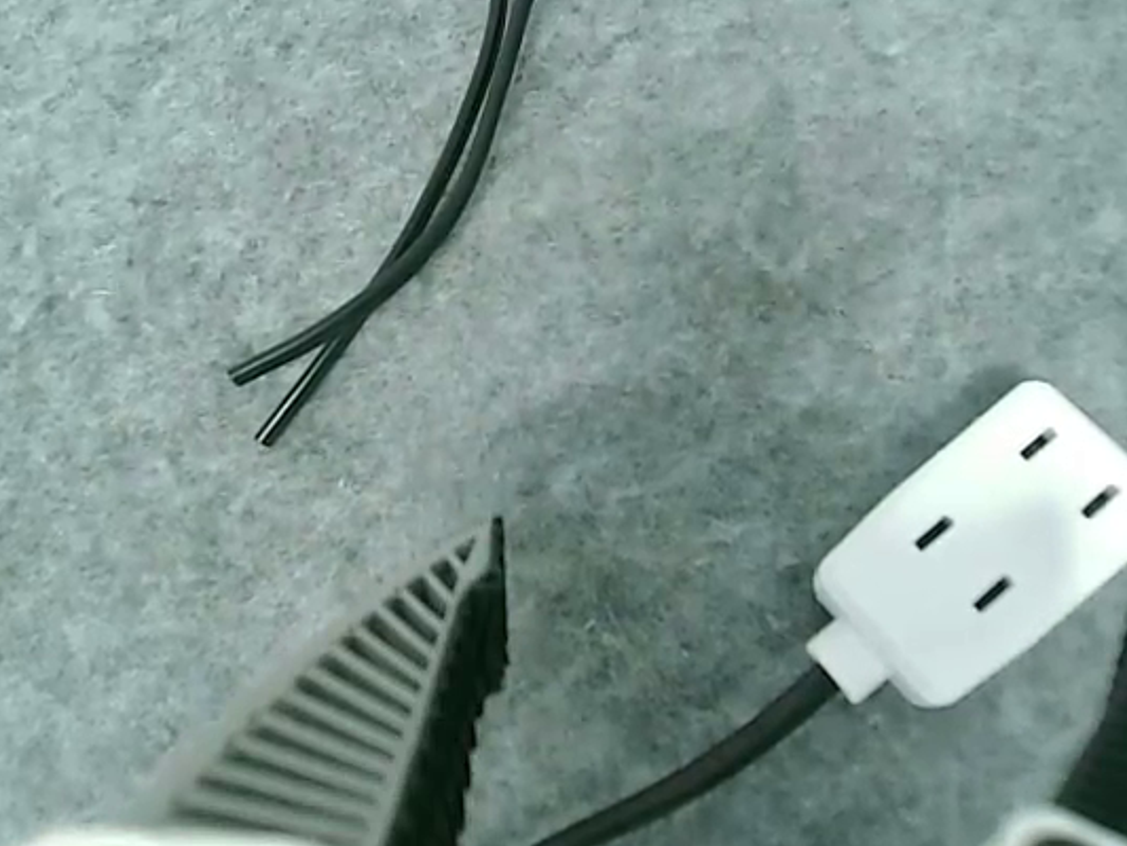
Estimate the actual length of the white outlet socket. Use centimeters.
5.0
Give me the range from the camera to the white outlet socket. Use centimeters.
14.6
